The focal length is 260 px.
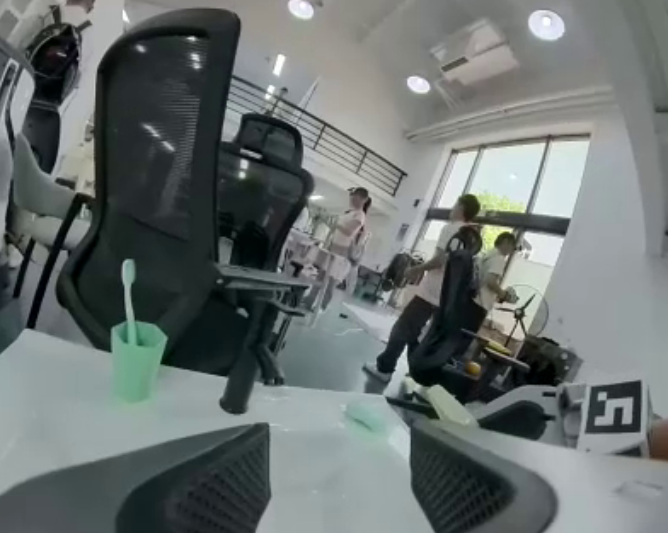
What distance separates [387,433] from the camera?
1.351ft

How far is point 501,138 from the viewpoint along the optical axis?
4.776 metres

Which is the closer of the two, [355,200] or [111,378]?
[111,378]

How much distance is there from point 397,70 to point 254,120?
658.2 cm

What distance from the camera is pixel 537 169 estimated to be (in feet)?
13.081

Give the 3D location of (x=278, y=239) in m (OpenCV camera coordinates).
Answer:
(-0.230, -0.116, 1.066)

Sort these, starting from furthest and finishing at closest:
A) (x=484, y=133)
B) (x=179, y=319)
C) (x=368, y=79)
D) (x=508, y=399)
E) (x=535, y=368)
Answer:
1. (x=368, y=79)
2. (x=484, y=133)
3. (x=535, y=368)
4. (x=179, y=319)
5. (x=508, y=399)

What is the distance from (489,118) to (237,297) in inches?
240.97

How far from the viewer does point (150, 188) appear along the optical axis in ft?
1.243

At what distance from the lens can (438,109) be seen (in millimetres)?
6217

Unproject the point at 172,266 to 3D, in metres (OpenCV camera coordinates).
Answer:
(-0.265, -0.005, 0.389)

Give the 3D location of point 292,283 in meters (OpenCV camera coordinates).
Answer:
(-0.094, 0.037, 0.572)

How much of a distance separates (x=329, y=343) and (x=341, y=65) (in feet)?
21.430

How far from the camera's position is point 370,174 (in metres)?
6.586

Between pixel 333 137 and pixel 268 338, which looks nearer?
pixel 268 338

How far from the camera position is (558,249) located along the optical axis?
10.716ft

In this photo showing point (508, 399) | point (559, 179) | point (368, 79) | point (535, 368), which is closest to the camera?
point (508, 399)

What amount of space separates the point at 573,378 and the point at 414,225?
471.7 cm

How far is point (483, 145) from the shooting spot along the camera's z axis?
532.2 cm

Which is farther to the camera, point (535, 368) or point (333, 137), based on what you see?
point (333, 137)

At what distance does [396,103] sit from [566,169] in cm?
439.5

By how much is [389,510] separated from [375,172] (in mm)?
7031

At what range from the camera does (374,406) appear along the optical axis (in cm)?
48.8
